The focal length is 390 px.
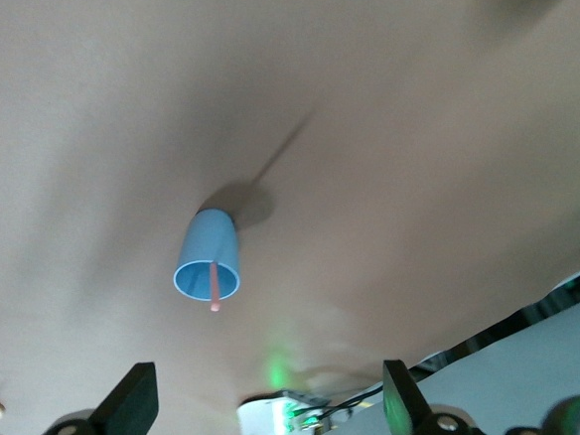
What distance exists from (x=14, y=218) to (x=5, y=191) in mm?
47

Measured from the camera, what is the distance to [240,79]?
0.402 metres

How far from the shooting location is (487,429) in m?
1.246

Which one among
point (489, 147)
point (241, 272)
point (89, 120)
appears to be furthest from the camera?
point (241, 272)

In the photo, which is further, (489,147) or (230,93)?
(489,147)

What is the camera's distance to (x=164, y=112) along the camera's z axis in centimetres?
42.1

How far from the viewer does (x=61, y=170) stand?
0.461 metres

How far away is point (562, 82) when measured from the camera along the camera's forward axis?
1.410 feet

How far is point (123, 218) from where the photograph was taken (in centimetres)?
52.0

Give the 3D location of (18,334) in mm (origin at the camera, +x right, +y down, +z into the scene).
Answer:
(-490, 210, 690)

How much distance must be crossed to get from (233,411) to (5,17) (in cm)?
97.4

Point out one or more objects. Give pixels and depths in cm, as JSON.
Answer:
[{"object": "cup", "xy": [210, 245], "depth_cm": 44.9}, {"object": "chopstick", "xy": [216, 286], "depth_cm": 42.7}]

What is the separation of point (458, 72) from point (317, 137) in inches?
6.62

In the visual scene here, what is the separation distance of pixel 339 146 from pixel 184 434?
1042 millimetres

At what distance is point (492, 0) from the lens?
0.366 m

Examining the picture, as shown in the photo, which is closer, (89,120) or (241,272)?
(89,120)

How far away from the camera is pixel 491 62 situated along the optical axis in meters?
0.408

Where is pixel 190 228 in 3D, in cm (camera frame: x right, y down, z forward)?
(-12.8, 1.5, 49.7)
